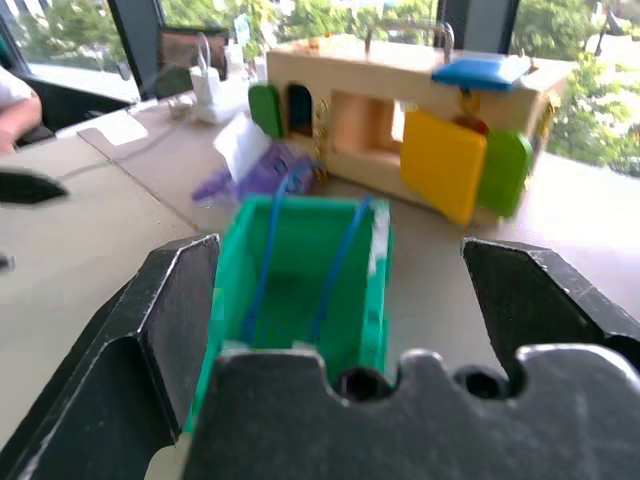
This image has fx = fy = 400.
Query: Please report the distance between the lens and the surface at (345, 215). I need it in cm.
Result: 31 cm
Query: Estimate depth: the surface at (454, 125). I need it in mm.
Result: 346 mm
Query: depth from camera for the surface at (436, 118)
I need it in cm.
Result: 36 cm
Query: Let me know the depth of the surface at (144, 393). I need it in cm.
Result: 6 cm
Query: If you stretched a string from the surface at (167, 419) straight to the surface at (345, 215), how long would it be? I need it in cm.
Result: 25 cm
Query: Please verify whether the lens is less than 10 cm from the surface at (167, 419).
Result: Yes
